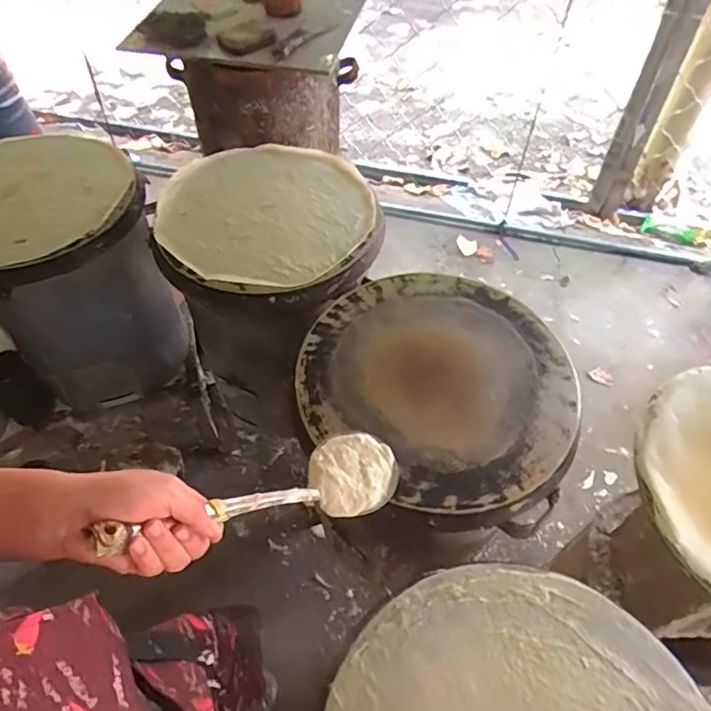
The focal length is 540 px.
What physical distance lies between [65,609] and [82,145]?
94.8cm

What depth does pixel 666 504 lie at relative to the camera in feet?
2.12

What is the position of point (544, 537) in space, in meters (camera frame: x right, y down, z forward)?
(0.500, 0.482, 1.444)

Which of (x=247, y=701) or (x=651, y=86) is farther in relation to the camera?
(x=651, y=86)

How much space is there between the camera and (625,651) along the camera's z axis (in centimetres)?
56.6

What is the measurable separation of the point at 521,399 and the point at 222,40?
1.03 m

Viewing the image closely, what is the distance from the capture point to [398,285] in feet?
2.87

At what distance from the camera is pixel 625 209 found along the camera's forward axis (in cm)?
233.4

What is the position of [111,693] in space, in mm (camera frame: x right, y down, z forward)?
(-135, 187, 296)

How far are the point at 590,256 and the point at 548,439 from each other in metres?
1.59

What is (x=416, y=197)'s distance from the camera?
2.33 metres

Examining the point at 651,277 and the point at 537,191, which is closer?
the point at 651,277

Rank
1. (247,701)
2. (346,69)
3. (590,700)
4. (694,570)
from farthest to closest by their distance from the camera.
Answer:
1. (346,69)
2. (247,701)
3. (694,570)
4. (590,700)

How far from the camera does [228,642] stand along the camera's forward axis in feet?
2.17

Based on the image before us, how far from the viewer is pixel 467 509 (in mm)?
670

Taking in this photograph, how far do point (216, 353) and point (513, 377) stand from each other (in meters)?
0.57

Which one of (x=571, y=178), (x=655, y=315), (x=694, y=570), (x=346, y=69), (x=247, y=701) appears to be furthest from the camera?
(x=571, y=178)

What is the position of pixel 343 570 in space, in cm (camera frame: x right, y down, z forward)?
(-3.3, 56.7, 143.2)

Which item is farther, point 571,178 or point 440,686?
point 571,178

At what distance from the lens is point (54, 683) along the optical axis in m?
0.27

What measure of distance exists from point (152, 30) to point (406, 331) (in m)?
0.95

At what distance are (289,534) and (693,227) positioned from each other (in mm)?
1975

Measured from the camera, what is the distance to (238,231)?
92.6cm
